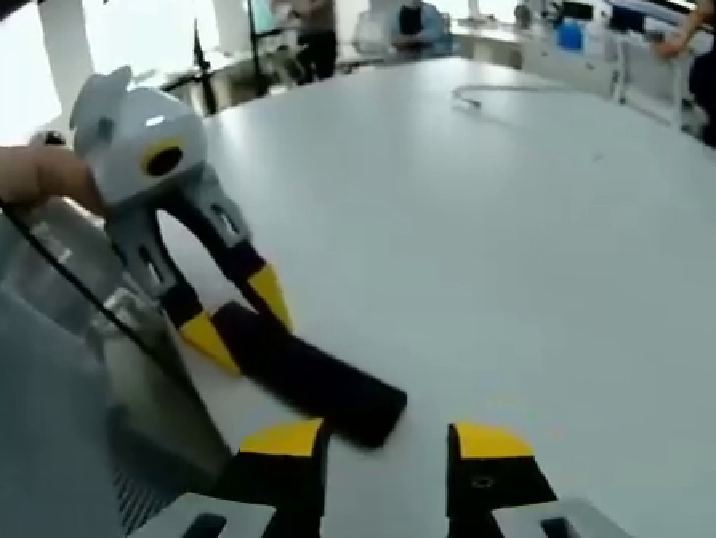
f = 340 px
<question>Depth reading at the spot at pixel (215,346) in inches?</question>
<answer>7.8 in</answer>
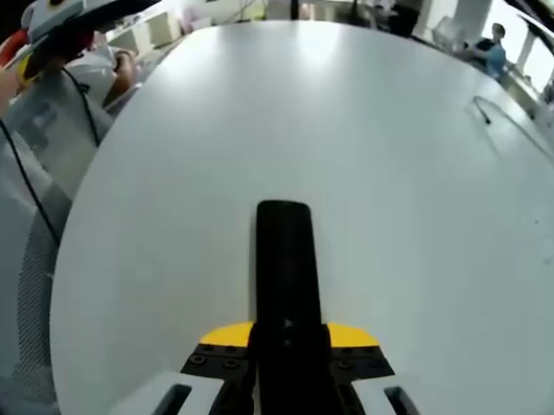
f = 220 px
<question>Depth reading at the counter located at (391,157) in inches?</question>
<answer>7.2 in</answer>
